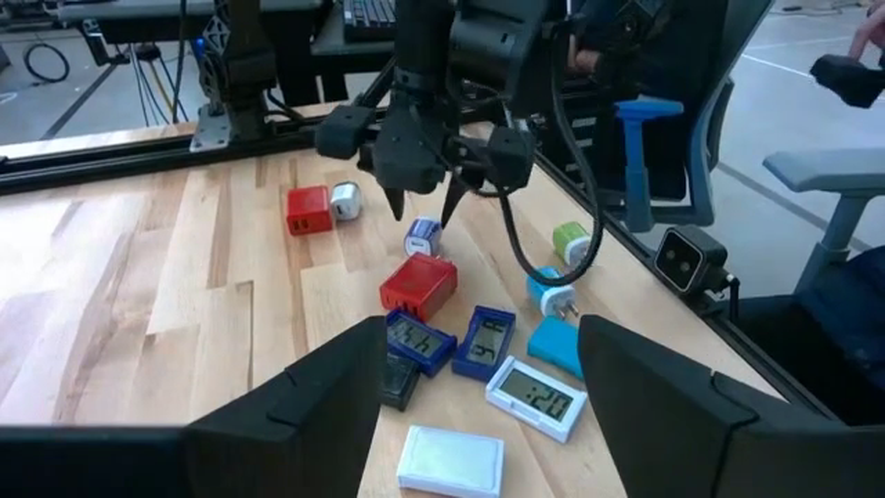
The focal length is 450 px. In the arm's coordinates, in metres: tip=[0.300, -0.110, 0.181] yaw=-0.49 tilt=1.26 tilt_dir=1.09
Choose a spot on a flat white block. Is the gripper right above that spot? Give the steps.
Flat white block: at (452, 458)
Going straight down, the gripper lands: below the picture
Gap right in the picture: about -0.012 m
Gap up in the picture: about 0.064 m
Picture right, in the arm's axes = (cos(yaw), sin(yaw)) = (cos(-0.49), sin(-0.49)) = (0.882, -0.471)
Picture up, in the arm's axes = (-sin(yaw), cos(yaw)) = (0.471, 0.882)
Move = gap right * picture right + gap up * picture up = -0.012 * (0.882, -0.471) + 0.064 * (0.471, 0.882) = (0.020, 0.062) m
New position = tip + move = (0.300, -0.110) + (0.020, 0.062) = (0.320, -0.048) m
Distance to move = sqrt(0.020^2 + 0.062^2) = 0.065 m
Lined up (within 0.02 m)? 0.065 >= 0.02, so no
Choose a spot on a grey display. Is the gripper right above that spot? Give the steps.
Grey display: at (537, 396)
Going straight down, the gripper lands: below the picture
Gap right in the picture: about 0.048 m
Gap up in the picture: about 0.110 m
Picture right, in the arm's axes = (cos(yaw), sin(yaw)) = (cos(-0.49), sin(-0.49)) = (0.882, -0.471)
Picture up, in the arm's axes = (-sin(yaw), cos(yaw)) = (0.471, 0.882)
Move = gap right * picture right + gap up * picture up = 0.048 * (0.882, -0.471) + 0.110 * (0.471, 0.882) = (0.094, 0.074) m
New position = tip + move = (0.300, -0.110) + (0.094, 0.074) = (0.394, -0.036) m
Distance to move = sqrt(0.094^2 + 0.074^2) = 0.120 m
Lined up (within 0.02 m)? 0.120 >= 0.02, so no
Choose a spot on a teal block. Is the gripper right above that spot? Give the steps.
Teal block: at (556, 345)
Going straight down, the gripper lands: below the picture
Gap right in the picture: about 0.068 m
Gap up in the picture: about 0.153 m
Picture right, in the arm's axes = (cos(yaw), sin(yaw)) = (cos(-0.49), sin(-0.49)) = (0.882, -0.471)
Picture up, in the arm's axes = (-sin(yaw), cos(yaw)) = (0.471, 0.882)
Move = gap right * picture right + gap up * picture up = 0.068 * (0.882, -0.471) + 0.153 * (0.471, 0.882) = (0.132, 0.103) m
New position = tip + move = (0.300, -0.110) + (0.132, 0.103) = (0.432, -0.007) m
Distance to move = sqrt(0.132^2 + 0.103^2) = 0.167 m
Lined up (within 0.02 m)? 0.167 >= 0.02, so no
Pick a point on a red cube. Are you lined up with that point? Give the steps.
Red cube: at (419, 282)
Going straight down, the gripper lands: below the picture
Gap right in the picture: about -0.038 m
Gap up in the picture: about 0.211 m
Picture right, in the arm's axes = (cos(yaw), sin(yaw)) = (cos(-0.49), sin(-0.49)) = (0.882, -0.471)
Picture up, in the arm's axes = (-sin(yaw), cos(yaw)) = (0.471, 0.882)
Move = gap right * picture right + gap up * picture up = -0.038 * (0.882, -0.471) + 0.211 * (0.471, 0.882) = (0.066, 0.204) m
New position = tip + move = (0.300, -0.110) + (0.066, 0.204) = (0.366, 0.094) m
Distance to move = sqrt(0.066^2 + 0.204^2) = 0.214 m
Lined up (within 0.02 m)? 0.214 >= 0.02, so no
